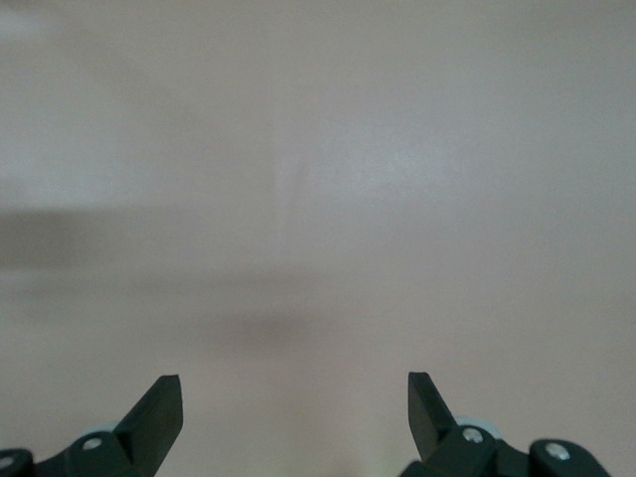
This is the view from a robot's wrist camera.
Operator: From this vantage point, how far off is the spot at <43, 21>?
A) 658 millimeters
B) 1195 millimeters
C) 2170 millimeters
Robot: A
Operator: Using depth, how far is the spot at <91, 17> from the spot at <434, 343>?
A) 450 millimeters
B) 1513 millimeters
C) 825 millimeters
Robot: C
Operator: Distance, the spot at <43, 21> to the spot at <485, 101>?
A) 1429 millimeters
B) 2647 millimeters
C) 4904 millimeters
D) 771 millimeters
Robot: D
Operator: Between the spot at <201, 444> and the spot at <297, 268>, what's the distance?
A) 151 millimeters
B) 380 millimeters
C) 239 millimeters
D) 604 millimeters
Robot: B
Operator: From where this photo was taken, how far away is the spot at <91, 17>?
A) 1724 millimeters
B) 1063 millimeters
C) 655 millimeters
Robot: C
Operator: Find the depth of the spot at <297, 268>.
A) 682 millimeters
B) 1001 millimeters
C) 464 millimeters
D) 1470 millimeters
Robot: A
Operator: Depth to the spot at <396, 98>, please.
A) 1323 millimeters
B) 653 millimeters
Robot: B
